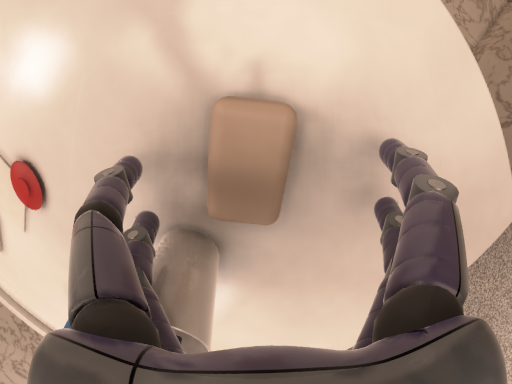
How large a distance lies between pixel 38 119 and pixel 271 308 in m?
0.332

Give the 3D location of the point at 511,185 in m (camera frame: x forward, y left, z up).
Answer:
(0.183, -0.339, 0.009)

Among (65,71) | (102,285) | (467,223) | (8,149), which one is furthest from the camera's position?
(467,223)

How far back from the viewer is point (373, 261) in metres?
0.230

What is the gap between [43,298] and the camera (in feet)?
1.013

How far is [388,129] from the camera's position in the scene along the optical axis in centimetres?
16.2

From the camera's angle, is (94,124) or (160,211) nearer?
(94,124)

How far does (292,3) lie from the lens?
121 mm

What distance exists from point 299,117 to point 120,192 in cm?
12.5

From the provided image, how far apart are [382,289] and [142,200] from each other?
19.2 cm

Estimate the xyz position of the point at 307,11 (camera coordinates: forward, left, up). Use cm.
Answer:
(12.4, -3.4, 12.0)

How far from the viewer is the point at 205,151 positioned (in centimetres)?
17.3

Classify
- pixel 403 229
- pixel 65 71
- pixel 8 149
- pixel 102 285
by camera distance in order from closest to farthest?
pixel 102 285 → pixel 403 229 → pixel 65 71 → pixel 8 149

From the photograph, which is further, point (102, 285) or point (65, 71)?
point (65, 71)

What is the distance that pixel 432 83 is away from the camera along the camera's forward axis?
0.463 ft

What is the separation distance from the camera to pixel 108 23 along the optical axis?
122mm

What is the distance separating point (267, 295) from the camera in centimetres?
25.4

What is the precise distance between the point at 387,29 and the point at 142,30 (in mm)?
175

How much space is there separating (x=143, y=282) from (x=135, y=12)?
17.6cm

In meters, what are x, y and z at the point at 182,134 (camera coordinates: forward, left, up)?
(0.167, 0.054, 0.042)

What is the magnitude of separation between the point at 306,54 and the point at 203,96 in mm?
76

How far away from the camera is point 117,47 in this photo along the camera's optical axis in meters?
0.132

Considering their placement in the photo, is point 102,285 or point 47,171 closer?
point 102,285
